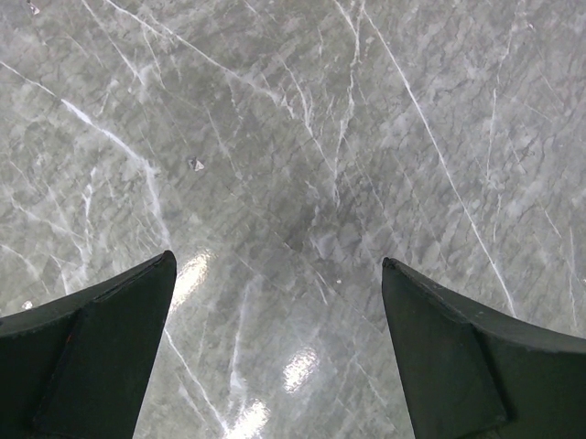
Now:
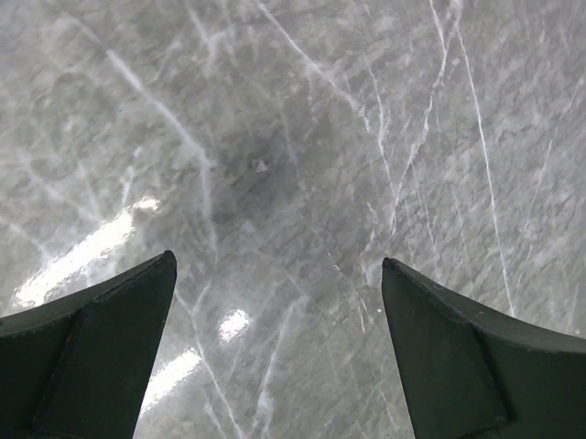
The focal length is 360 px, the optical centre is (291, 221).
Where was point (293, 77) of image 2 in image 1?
[215, 86]
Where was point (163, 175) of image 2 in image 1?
[116, 187]
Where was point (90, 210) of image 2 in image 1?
[61, 225]
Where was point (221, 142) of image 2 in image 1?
[160, 151]
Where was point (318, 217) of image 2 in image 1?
[258, 201]
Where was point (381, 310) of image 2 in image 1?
[341, 281]
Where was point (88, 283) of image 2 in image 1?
[64, 285]
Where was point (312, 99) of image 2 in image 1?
[235, 101]
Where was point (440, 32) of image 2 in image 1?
[348, 18]
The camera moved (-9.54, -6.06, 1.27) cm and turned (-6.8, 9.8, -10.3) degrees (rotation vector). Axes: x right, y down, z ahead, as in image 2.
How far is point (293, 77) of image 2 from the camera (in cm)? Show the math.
In image 1: (215, 86)
Lens distortion: small
Without the rotation = (215, 86) rotated by (6.8, -9.8, 10.3) degrees = (174, 8)
Shift in x = 174 - 293 = -119 px
Pixels from centre = 174 - 291 = -117 px
Depth = (focal length * move right - pixels from centre * move ahead) / shift = (360 * (-9.54) - (-117) * 1.27) / (-119) = (-3434.4 - (-148.59)) / (-119) = -3285.81 / (-119) = 27.6 cm
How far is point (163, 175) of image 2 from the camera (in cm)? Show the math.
In image 1: (116, 187)
Lens distortion: small
Without the rotation = (116, 187) rotated by (6.8, -9.8, 10.3) degrees = (41, 96)
Shift in x = 41 - 163 = -122 px
Pixels from centre = 41 - 291 = -250 px
Depth = (focal length * move right - pixels from centre * move ahead) / shift = (360 * (-9.54) - (-250) * 1.27) / (-122) = (-3434.4 - (-317.5)) / (-122) = -3116.9 / (-122) = 25.5 cm
